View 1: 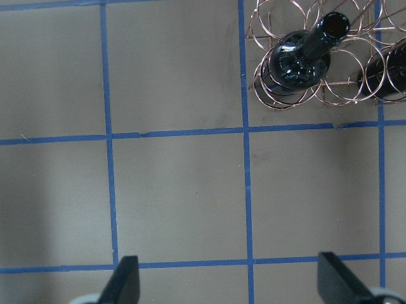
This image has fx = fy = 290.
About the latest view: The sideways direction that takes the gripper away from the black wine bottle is left.
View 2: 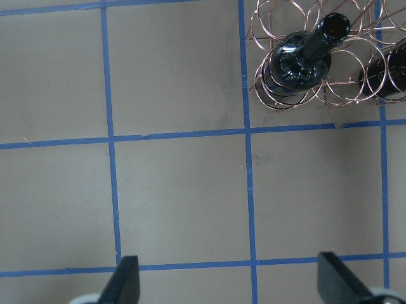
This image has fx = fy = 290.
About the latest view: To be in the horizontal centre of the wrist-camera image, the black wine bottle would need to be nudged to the left.
